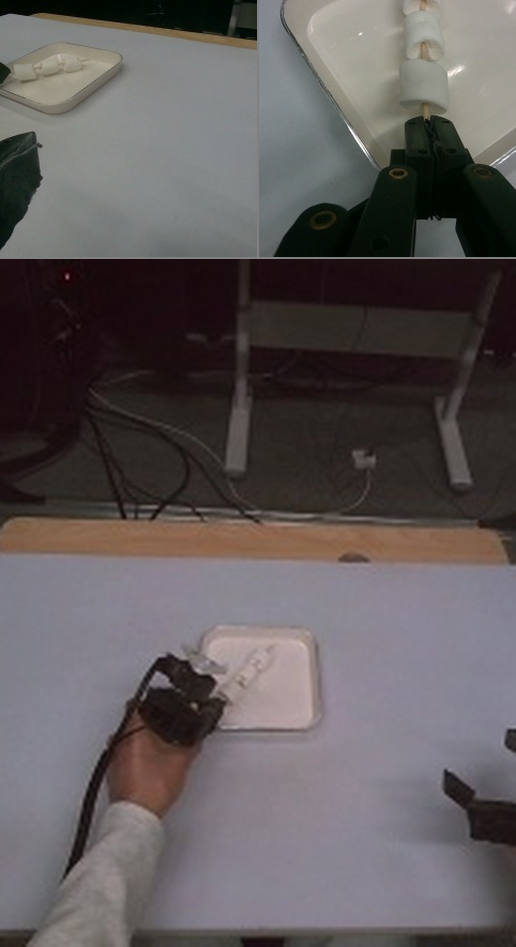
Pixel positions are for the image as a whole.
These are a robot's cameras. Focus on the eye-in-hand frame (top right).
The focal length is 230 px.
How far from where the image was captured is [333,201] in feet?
0.377

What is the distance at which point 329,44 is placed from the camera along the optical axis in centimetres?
14.5

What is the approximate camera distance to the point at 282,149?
12.6 centimetres

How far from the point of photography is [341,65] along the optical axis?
14.0 cm

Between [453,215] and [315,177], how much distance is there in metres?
0.073

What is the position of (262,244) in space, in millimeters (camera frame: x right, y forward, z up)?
(-57, 110, -54)

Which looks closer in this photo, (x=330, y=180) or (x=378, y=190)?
(x=378, y=190)

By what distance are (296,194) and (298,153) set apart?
2.1cm

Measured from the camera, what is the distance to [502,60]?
13.6 centimetres

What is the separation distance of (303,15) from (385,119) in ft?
0.277

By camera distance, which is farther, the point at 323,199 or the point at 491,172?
the point at 323,199

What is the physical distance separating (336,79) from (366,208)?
96 millimetres

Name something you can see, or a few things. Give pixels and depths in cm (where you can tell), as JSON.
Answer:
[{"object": "thin wooden skewer", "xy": [425, 110]}, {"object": "white square tray", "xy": [365, 106], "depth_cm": 13.0}]

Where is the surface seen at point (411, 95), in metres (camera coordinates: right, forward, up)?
(0.010, 0.091, 0.013)

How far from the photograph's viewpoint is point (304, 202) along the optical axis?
11.6 cm

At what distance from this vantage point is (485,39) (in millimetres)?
142

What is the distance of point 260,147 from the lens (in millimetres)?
127

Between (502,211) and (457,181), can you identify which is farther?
(457,181)
